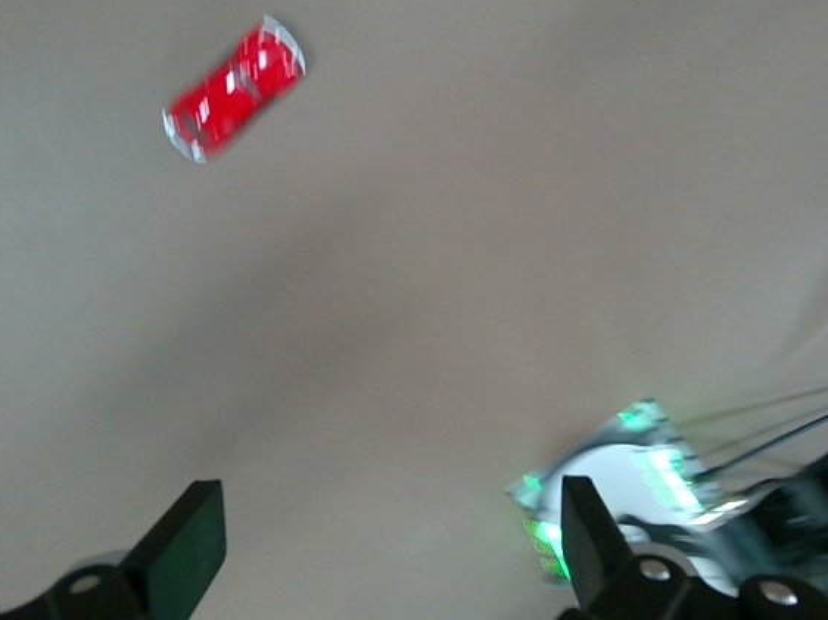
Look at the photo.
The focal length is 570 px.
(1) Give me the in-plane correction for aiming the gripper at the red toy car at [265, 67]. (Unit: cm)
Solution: left by 11.5, then up by 19.3
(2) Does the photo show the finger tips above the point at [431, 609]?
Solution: yes
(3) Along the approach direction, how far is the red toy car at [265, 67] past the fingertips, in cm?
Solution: 28.2
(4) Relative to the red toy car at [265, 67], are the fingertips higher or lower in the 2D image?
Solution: lower
